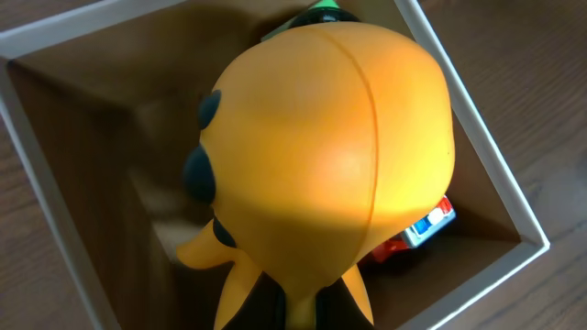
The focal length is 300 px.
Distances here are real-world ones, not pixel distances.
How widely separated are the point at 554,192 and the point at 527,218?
0.171 metres

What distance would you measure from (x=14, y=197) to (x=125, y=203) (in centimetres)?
8.3

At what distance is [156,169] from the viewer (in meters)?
0.213

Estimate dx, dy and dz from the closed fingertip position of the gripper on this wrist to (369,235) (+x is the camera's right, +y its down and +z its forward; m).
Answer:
(0.018, -0.017, -0.026)

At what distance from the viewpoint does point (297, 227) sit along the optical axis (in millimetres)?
67

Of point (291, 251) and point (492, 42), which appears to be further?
point (492, 42)

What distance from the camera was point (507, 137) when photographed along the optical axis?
0.263 m

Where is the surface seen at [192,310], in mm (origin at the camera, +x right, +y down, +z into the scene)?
(-70, 98, 199)

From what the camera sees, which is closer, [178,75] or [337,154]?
[337,154]

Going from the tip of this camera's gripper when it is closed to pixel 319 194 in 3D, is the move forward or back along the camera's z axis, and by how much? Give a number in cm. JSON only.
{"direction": "back", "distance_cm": 2.9}

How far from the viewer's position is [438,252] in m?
0.190

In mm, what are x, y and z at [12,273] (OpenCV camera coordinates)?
(-184, 70, 192)

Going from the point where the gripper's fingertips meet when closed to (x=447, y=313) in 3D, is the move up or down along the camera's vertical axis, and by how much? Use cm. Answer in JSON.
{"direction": "down", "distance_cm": 3.4}

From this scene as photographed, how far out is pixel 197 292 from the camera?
8.08 inches

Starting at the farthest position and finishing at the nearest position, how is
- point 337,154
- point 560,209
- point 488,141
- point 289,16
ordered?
point 560,209, point 289,16, point 488,141, point 337,154

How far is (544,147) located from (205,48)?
0.982 ft

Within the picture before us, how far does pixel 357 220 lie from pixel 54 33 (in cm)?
15.2

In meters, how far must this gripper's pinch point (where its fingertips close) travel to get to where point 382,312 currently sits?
0.090

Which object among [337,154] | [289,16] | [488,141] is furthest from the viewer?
[289,16]

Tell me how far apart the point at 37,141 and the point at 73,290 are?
0.412 ft

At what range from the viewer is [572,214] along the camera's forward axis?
26.3 centimetres

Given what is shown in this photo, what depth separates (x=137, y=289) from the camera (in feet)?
0.474

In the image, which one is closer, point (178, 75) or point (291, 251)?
point (291, 251)

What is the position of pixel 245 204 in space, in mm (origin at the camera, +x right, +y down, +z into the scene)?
(-12, 9, 69)

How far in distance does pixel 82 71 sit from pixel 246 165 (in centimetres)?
14.4

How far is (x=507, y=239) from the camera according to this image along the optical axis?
0.158 meters

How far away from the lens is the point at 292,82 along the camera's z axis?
2.68 inches
